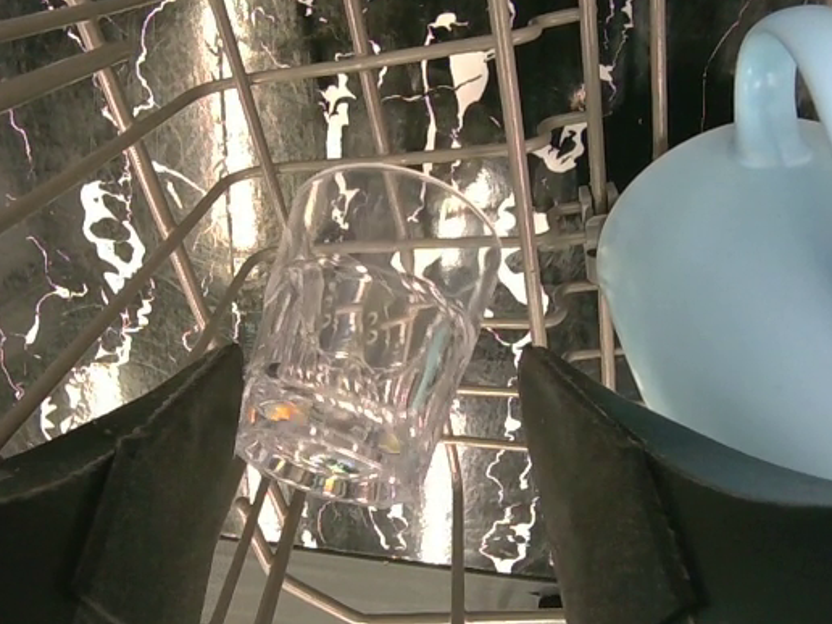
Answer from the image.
Q1. Would you say the light blue mug is left or right of the gripper?
A1. right

Q2. What's the approach-axis offset to the light blue mug from the fingertips? Give it in m. Leave out the unit.
A2. 0.01

